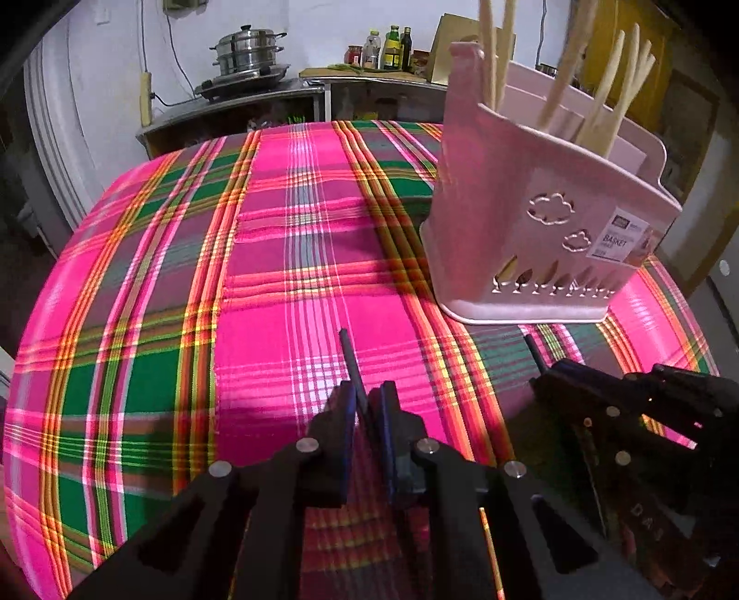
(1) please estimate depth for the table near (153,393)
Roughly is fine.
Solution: The table near (153,393) sits about 12cm away.
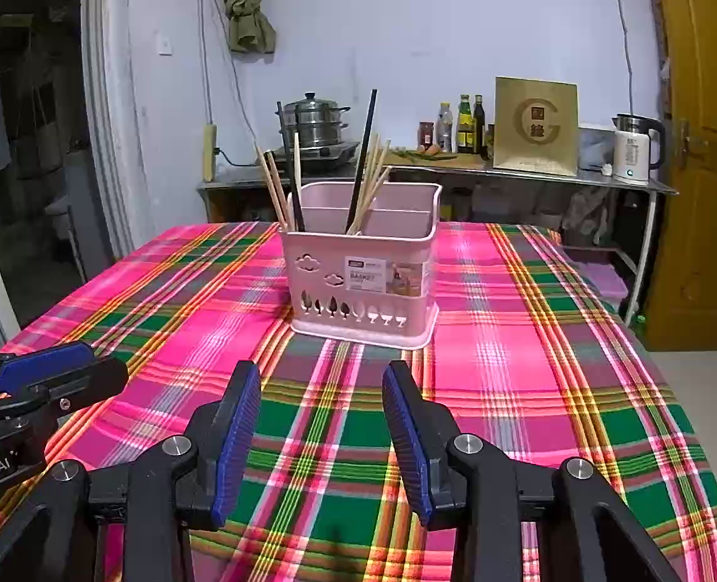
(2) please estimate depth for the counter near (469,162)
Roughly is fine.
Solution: The counter near (469,162) sits about 121cm away.
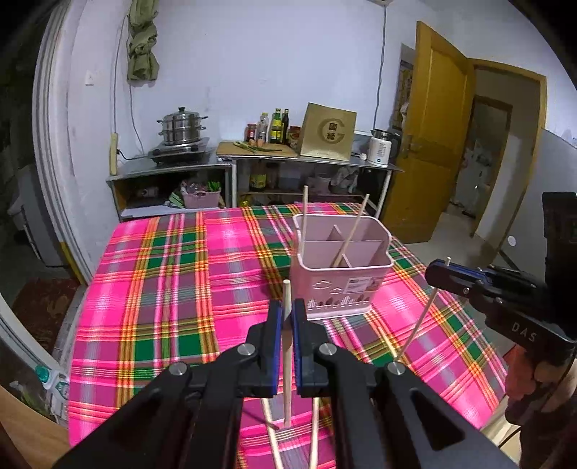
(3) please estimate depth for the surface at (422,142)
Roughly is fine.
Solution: The surface at (422,142) sits about 129cm away.
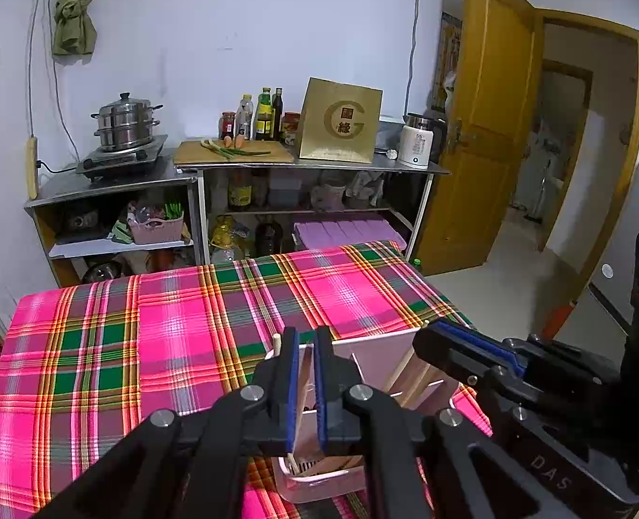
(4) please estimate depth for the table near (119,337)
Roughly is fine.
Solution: The table near (119,337) sits about 33cm away.
